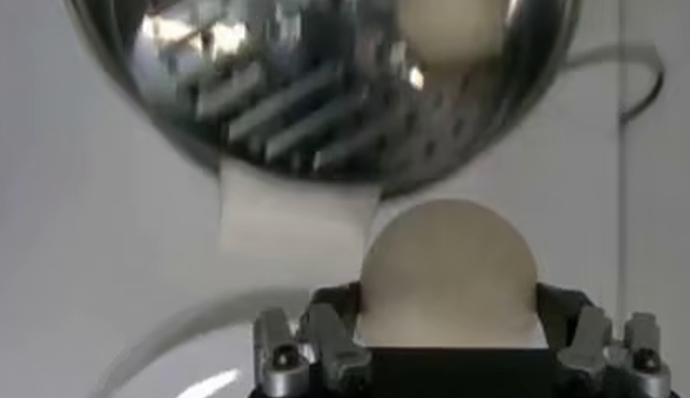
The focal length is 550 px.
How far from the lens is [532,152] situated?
554mm

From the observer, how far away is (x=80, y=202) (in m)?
0.52

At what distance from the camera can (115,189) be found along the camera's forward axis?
0.52 metres

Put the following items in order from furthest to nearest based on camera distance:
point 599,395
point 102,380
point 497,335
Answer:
point 102,380 > point 497,335 > point 599,395

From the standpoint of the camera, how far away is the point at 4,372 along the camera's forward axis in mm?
491

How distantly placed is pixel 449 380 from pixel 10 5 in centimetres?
56.2

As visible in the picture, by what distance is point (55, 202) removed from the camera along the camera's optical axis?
51.4 cm

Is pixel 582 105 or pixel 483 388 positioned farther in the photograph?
pixel 582 105

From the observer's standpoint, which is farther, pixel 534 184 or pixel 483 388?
pixel 534 184

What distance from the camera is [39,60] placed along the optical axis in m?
0.53

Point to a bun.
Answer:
[446,275]

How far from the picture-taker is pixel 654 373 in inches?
5.53

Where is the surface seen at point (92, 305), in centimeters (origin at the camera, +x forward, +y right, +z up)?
(50.4, -21.2, -9.0)

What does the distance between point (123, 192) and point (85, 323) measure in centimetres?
11.5

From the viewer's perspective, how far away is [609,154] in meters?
0.56

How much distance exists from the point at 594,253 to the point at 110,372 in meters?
0.46

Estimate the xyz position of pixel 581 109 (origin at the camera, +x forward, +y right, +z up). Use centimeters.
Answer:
(56.1, 25.8, 9.8)
